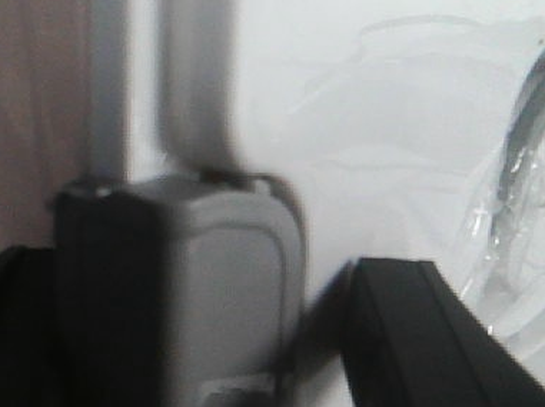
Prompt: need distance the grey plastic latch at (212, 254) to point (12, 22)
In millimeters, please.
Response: 43

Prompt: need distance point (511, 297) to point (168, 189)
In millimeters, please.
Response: 130

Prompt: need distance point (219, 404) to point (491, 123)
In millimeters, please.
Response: 83

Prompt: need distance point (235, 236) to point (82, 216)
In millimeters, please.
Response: 19

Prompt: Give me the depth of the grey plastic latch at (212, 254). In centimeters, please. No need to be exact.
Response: 9

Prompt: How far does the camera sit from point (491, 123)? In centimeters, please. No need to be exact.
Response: 15

